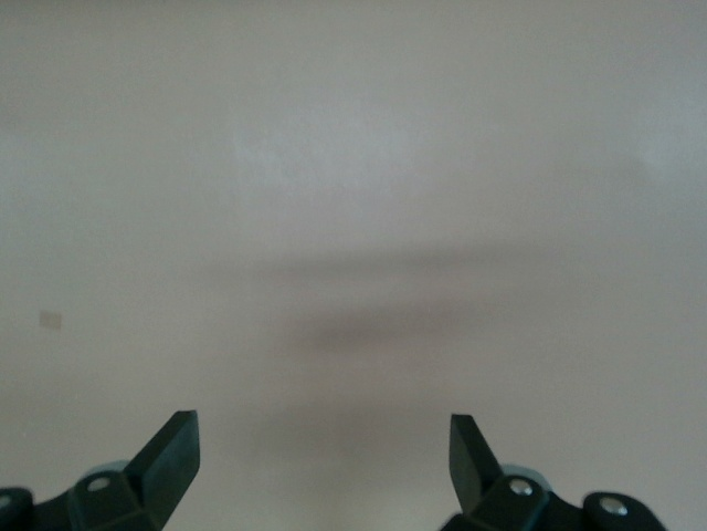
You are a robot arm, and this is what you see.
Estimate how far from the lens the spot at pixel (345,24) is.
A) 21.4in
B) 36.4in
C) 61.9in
A) 21.4in
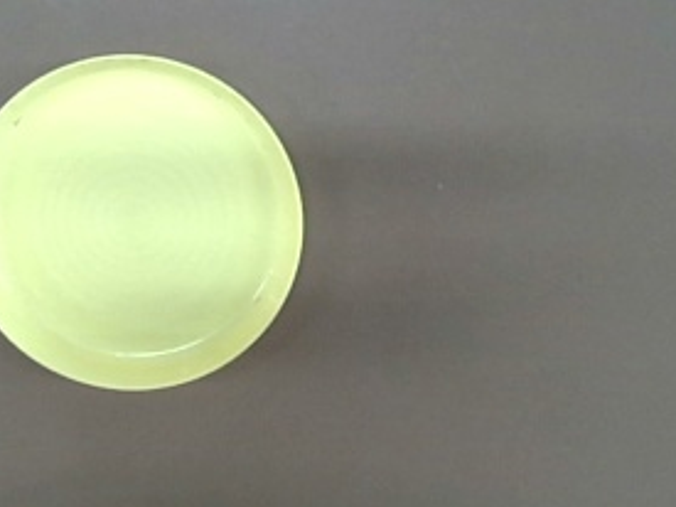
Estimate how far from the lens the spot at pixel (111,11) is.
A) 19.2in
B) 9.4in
A) 19.2in
